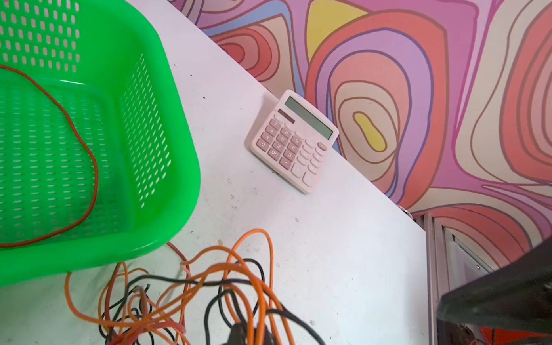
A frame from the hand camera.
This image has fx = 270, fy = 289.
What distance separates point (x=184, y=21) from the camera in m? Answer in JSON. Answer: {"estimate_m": 0.496}
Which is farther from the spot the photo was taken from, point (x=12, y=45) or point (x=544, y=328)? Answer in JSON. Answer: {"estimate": "point (x=12, y=45)"}
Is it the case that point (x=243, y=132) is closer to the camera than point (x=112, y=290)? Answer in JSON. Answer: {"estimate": false}
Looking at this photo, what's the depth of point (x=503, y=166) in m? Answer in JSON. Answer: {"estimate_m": 0.513}
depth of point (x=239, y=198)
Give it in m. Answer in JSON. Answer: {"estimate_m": 0.341}
